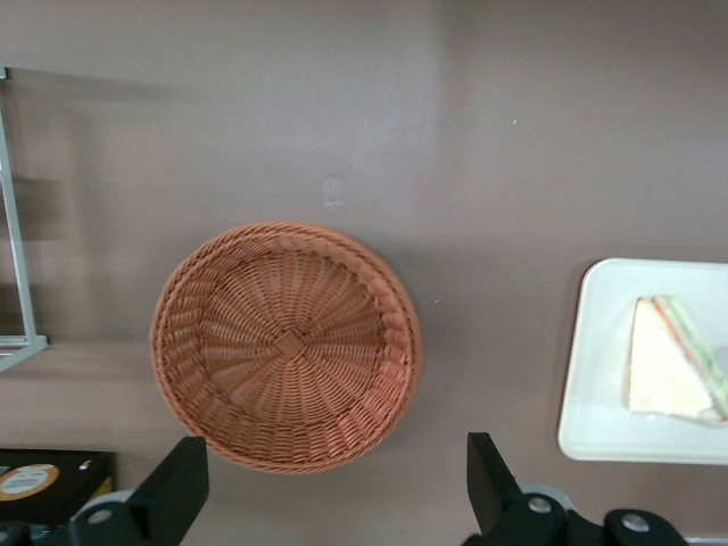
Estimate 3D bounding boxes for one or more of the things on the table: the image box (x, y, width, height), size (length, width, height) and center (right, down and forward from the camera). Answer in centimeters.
brown wicker basket: [151, 223, 271, 250]; [28.4, 28.0, 5.9]; [-8.4, 8.4, 50.8] cm

